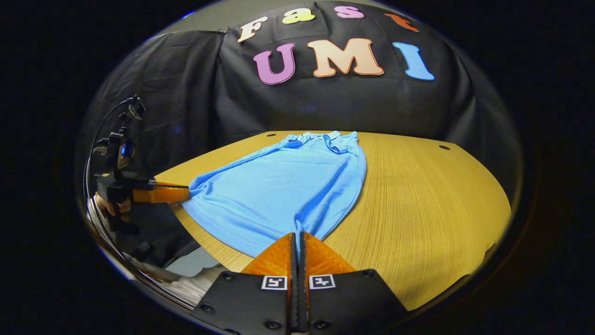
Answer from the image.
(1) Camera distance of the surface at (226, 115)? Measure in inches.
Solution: Roughly 35.4 in.
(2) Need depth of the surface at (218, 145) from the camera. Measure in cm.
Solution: Approximately 97.5 cm.
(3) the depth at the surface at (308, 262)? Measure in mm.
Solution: That's 84 mm.
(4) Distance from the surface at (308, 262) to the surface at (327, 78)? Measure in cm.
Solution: Around 81.9 cm, point to point.
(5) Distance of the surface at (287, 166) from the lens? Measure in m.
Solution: Looks like 0.354 m.
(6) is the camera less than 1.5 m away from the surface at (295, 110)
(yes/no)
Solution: yes
